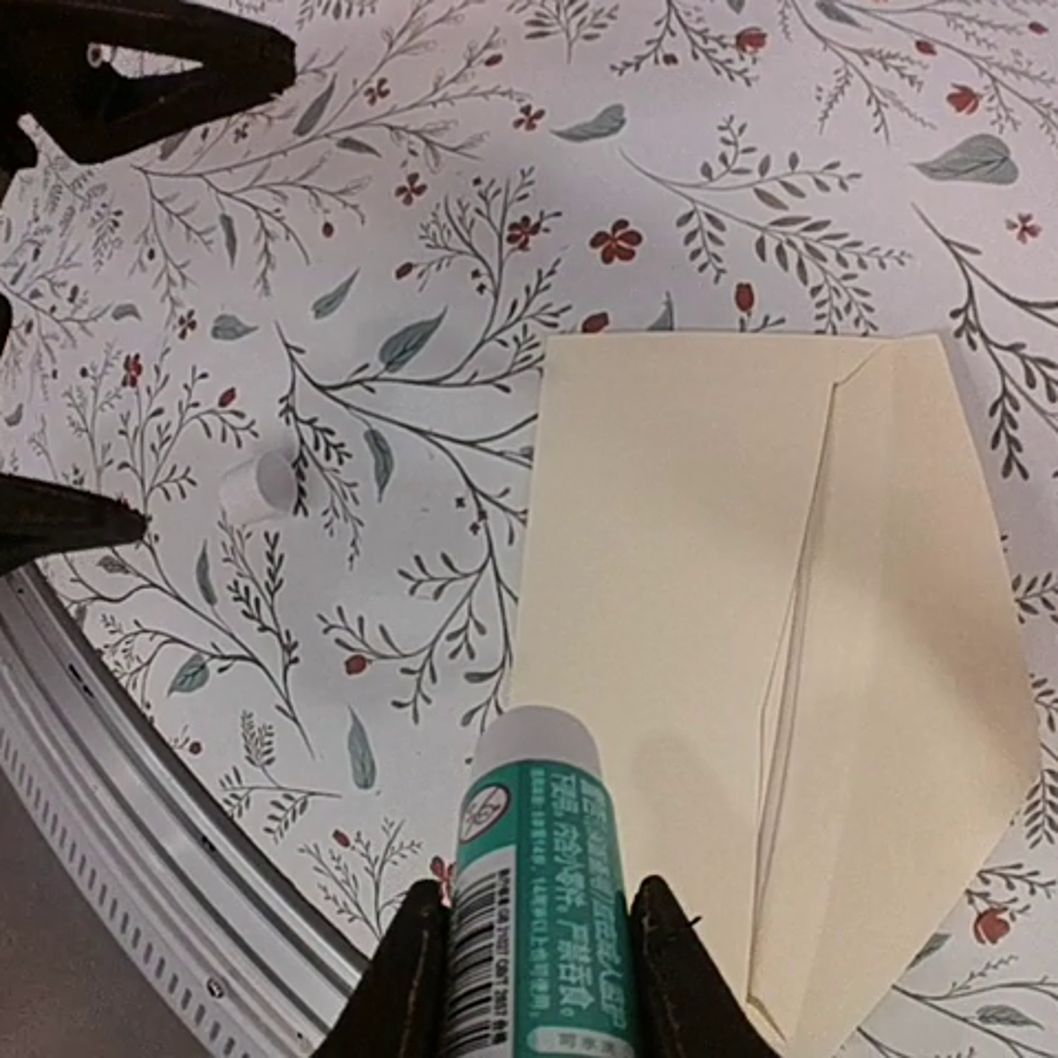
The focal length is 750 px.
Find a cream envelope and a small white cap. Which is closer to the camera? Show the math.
Cream envelope: at (770, 611), depth ≈ 20.8 cm
Small white cap: at (258, 486), depth ≈ 26.8 cm
Compare the depths: 20.8 < 26.8
Answer: cream envelope
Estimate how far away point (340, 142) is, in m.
0.29
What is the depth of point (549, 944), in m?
0.07
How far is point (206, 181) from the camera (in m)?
0.33
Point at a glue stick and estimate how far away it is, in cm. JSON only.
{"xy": [538, 926], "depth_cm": 7.4}
